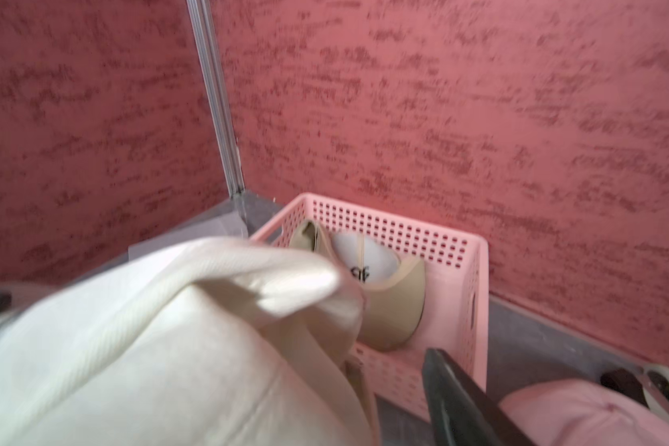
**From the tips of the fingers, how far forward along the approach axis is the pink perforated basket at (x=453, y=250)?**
0.316 m ahead.

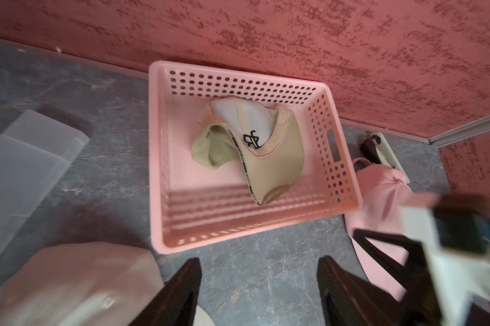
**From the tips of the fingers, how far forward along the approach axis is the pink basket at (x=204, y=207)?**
0.183 m ahead.

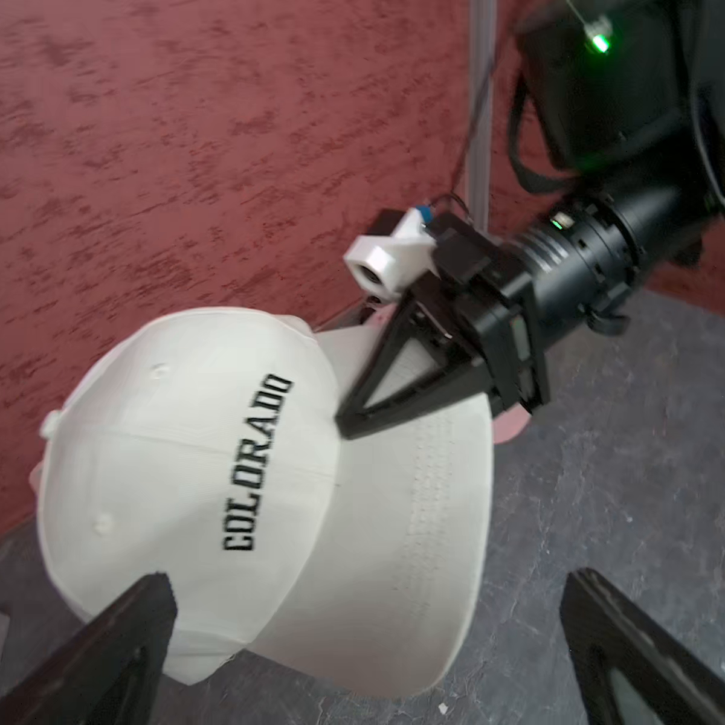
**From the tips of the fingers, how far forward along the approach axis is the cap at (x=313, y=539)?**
0.078 m ahead.

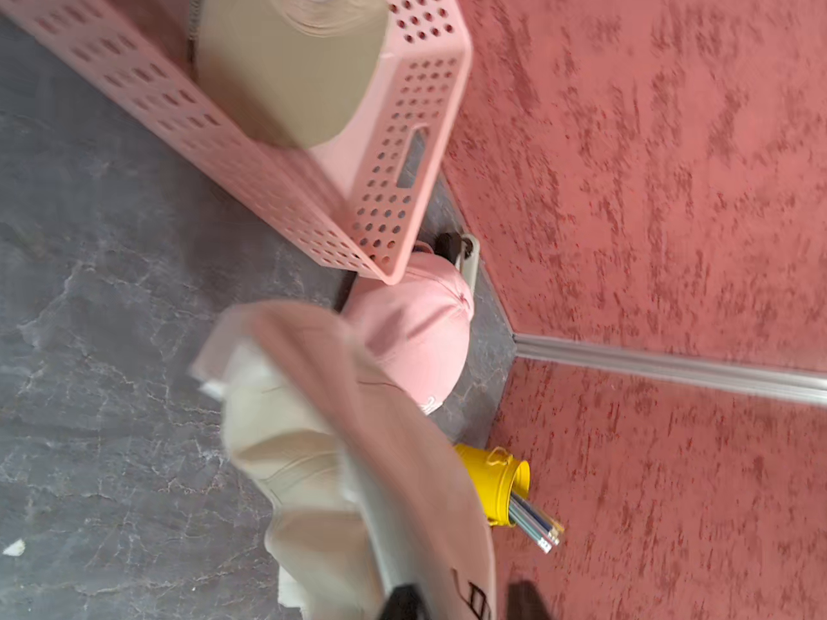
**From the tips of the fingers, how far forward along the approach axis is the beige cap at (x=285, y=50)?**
0.306 m ahead.

